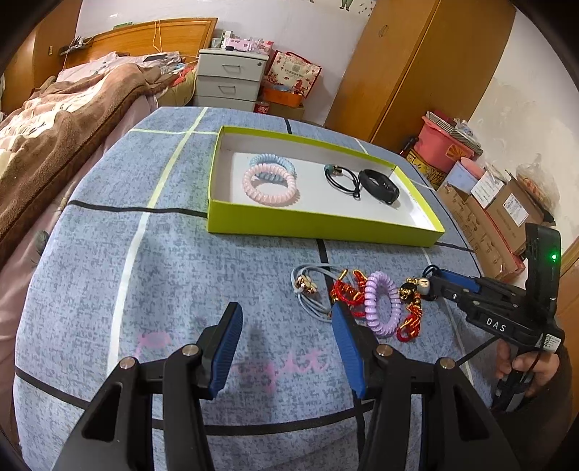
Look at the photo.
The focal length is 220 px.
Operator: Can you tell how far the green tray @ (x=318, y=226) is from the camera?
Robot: 18.6 cm
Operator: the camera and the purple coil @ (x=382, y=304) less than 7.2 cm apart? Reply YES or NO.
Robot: NO
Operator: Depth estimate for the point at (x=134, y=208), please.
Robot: 16.3 cm
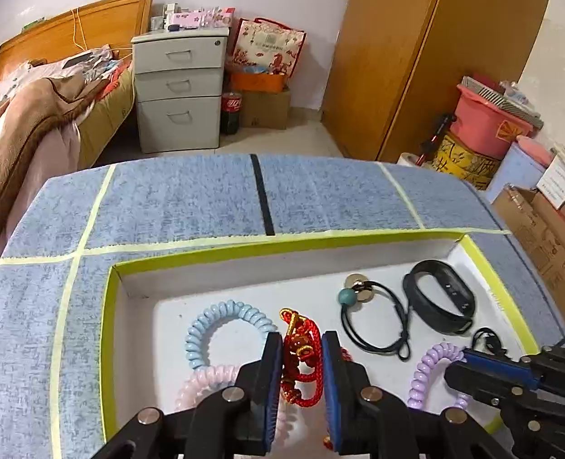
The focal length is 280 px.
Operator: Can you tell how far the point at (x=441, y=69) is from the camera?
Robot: 76.2 cm
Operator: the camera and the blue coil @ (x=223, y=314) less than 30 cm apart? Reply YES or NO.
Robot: YES
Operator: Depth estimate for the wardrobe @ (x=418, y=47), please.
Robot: 72.3 cm
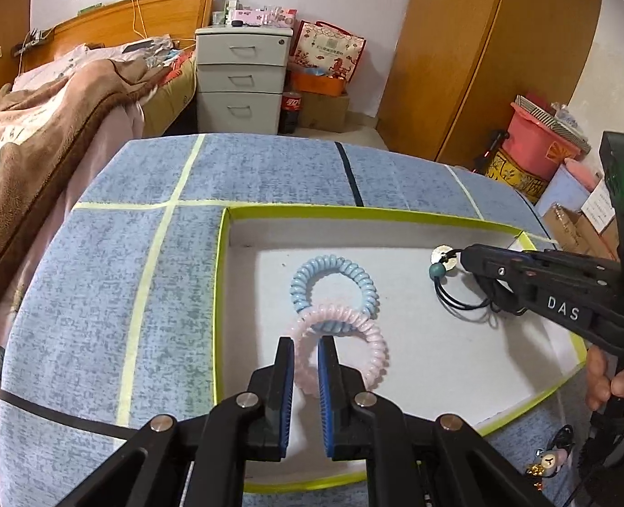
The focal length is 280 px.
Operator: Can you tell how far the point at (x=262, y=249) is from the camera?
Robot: 18.6 cm
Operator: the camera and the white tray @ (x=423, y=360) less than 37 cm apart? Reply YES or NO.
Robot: YES
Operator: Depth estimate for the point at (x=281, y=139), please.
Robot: 29.4 cm
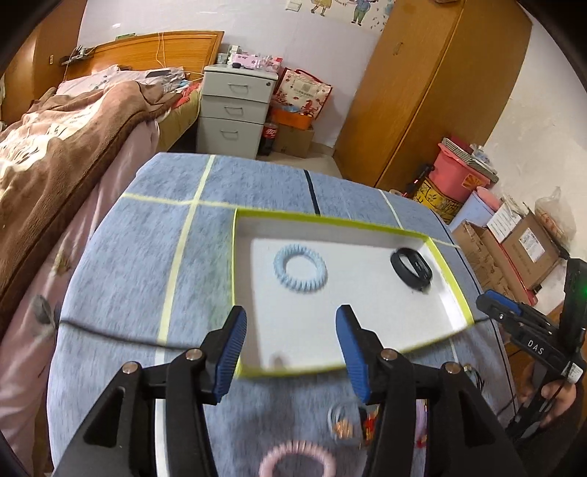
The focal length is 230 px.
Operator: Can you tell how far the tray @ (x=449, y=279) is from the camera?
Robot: 25.4 cm
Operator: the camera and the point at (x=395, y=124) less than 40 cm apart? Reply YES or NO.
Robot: NO
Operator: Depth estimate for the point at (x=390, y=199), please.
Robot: 39.5 cm
